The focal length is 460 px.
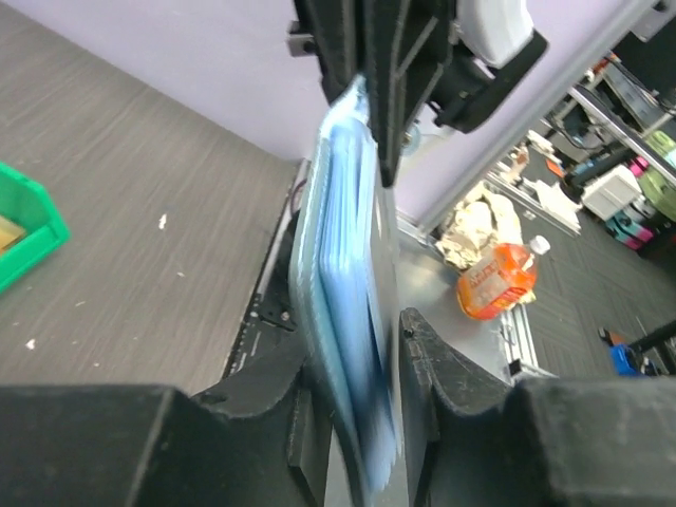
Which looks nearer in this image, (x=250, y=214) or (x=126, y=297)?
(x=126, y=297)

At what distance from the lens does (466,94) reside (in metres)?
0.487

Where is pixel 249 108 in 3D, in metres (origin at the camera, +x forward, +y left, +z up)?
(0.856, 0.160, 0.268)

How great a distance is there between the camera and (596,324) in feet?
9.830

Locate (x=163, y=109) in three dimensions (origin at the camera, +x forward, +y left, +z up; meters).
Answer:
(0.803, 0.297, 0.247)

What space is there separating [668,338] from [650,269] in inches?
67.15

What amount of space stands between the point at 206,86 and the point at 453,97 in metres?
0.516

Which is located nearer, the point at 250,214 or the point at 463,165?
the point at 250,214

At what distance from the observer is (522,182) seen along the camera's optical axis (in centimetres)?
146.1

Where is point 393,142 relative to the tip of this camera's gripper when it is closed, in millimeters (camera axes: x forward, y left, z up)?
(8, -10, 57)

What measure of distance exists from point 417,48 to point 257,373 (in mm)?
148

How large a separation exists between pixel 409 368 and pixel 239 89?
829mm

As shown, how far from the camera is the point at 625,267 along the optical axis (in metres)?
4.038

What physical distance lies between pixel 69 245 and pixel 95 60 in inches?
15.62

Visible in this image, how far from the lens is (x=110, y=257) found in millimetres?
583

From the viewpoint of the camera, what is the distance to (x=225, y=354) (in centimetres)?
58.1

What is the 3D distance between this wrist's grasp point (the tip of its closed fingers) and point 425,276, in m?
0.764

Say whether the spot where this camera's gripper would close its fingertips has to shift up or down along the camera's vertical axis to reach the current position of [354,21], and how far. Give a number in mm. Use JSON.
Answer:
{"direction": "up", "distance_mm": 98}

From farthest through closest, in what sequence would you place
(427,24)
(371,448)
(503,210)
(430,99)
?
1. (503,210)
2. (430,99)
3. (427,24)
4. (371,448)

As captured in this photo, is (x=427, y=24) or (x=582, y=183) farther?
(x=582, y=183)

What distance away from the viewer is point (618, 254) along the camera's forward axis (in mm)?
4142

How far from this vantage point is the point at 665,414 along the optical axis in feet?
0.100

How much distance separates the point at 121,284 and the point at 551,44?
0.727m

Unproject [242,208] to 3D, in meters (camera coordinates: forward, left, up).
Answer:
(0.754, 0.153, 0.073)

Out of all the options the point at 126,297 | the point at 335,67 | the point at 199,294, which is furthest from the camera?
the point at 199,294

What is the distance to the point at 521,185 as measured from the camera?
4.773 ft

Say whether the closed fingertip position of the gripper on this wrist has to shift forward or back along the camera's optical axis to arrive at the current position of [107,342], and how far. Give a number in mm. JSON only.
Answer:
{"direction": "forward", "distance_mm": 369}
